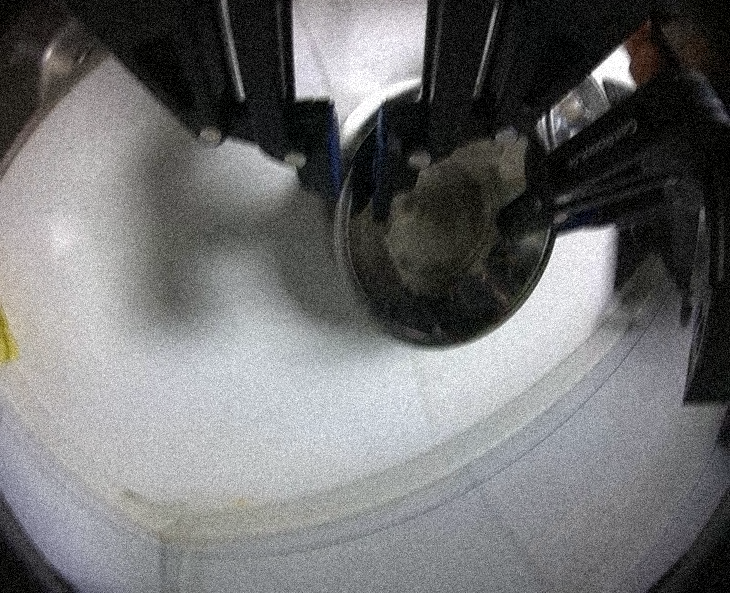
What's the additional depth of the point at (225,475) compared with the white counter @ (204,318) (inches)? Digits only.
2.7

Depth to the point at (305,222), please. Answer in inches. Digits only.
8.3

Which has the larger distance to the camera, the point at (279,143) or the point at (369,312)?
point at (369,312)

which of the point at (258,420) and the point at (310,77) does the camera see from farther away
point at (258,420)

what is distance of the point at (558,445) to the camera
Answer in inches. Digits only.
11.3

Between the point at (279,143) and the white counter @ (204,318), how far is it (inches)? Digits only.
7.7

